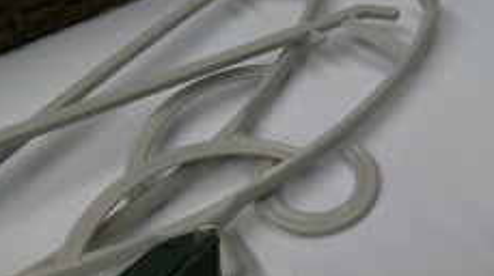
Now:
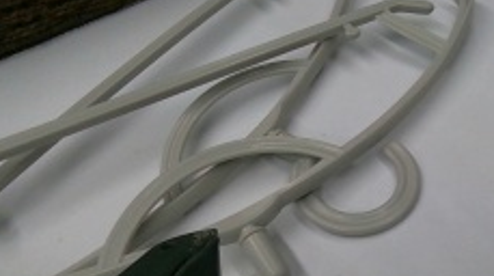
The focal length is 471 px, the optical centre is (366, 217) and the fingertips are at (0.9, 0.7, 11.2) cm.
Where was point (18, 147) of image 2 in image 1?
out of view
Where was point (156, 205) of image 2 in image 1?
[118, 206]
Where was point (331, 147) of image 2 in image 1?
[292, 149]
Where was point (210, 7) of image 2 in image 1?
[181, 13]
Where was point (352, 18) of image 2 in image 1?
[318, 24]
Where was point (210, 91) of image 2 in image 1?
[177, 95]
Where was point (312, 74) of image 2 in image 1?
[279, 78]
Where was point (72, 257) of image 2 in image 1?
[35, 256]
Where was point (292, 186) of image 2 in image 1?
[252, 186]
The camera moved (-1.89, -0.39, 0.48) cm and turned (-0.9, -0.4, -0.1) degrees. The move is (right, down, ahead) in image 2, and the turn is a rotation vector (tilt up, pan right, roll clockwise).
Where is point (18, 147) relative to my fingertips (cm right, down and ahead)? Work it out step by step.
Match in image 1: out of view, so can't triangulate
Depth ≈ 22.4 cm
Right of the camera ≈ -16.7 cm
Down from the camera ≈ -3.4 cm
From the fingertips = (right, down, depth) − fingertips = (-16.7, -3.4, 22.4) − (0.9, 0.7, 11.2) = (-17.6, -4.1, 11.2) cm
Is that point where the fingertips would close? no
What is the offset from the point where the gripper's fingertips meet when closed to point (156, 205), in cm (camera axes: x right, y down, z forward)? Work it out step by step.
Match in image 1: (118, 206)
Lens distortion: small
Corrected for the turn = (118, 206) rotated by (0.9, 0.4, 0.1) degrees = (122, 198)
Disparity in x = 122 − 156 = -34 px
Pixels from centre = 122 − 366 = -244 px
Depth = (focal length × move right − pixels from centre × move ahead) ÷ disparity = (471 × (-1.89) − (-244) × 0.48) ÷ (-34) = (-890.19 − (-117.12)) ÷ (-34) = -773.07 ÷ (-34) = 22.7 cm
Right of the camera = (x − centre x) × depth ÷ focal length = (156 − 366) × 22.7 ÷ 471 = -10.1 cm
Down from the camera = (y − centre y) × depth ÷ focal length = (205 − 217) × 22.7 ÷ 471 = -0.6 cm
From the fingertips = (right, down, depth) − fingertips = (-10.1, -0.6, 22.7) − (0.9, 0.7, 11.2) = (-11.0, -1.3, 11.5) cm
Is that point where the fingertips would close? no
